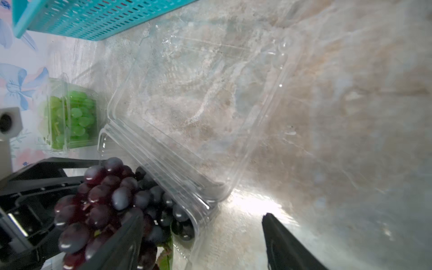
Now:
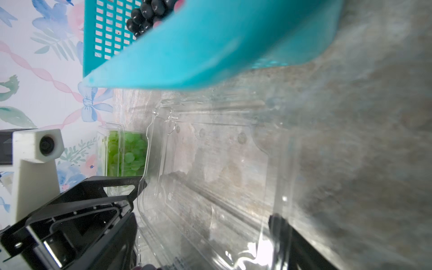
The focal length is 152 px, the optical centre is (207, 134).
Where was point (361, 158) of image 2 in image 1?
[239, 29]
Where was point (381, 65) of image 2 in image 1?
out of view
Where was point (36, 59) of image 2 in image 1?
out of view
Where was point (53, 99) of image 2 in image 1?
out of view
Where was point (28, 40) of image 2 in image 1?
out of view
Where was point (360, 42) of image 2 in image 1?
out of view
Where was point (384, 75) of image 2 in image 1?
out of view
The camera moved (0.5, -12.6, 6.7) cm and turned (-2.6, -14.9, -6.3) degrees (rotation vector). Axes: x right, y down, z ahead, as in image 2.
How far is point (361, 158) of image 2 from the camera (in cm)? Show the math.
Same point in image 1: (239, 29)
Lens distortion: small, but non-square pixels can throw off triangulation
Depth ≈ 8.6 cm
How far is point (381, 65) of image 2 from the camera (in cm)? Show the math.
Same point in image 1: out of view, so can't triangulate
Depth ≈ 8.0 cm
